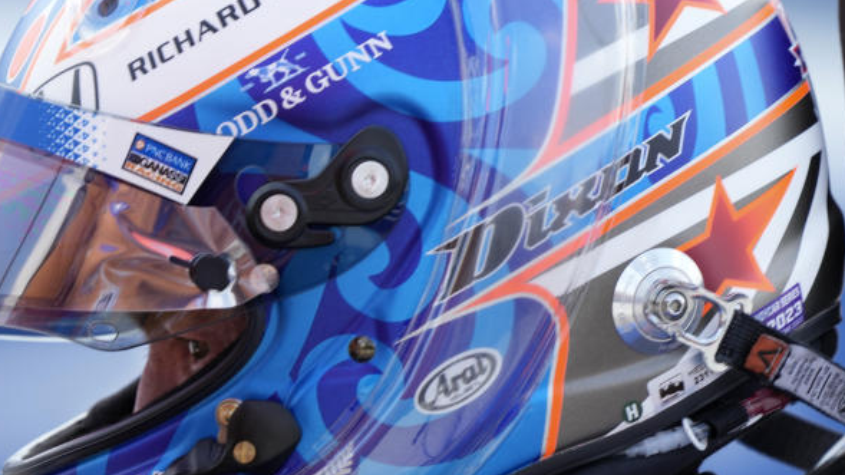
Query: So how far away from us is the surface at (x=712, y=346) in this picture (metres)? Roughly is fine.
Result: 0.84
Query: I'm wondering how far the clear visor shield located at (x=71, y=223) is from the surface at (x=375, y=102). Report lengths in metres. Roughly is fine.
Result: 0.12
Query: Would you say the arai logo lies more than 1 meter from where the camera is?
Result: No
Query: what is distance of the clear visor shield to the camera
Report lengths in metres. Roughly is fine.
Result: 0.82
